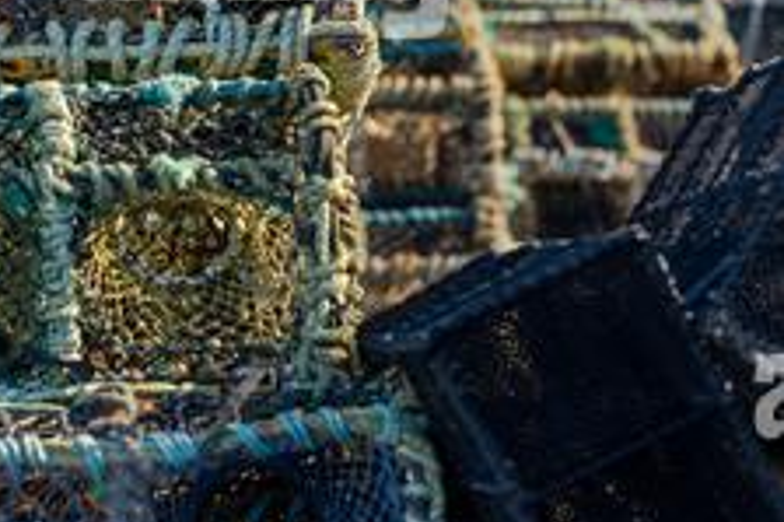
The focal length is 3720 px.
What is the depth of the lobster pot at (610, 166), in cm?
757.0
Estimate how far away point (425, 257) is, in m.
6.883
